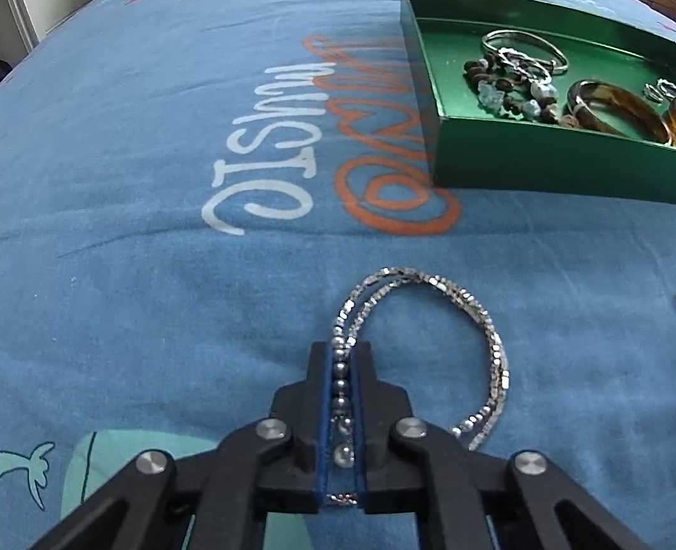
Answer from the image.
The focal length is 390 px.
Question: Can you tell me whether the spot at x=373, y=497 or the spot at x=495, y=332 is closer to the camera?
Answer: It's the spot at x=373, y=497.

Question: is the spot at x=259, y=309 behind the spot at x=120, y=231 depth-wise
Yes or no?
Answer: no

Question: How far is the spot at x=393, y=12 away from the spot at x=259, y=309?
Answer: Looks like 305 mm.

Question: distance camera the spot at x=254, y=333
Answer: 131 mm from the camera.

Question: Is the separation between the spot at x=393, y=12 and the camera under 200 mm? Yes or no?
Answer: no

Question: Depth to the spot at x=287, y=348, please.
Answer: Estimated at 127 mm.

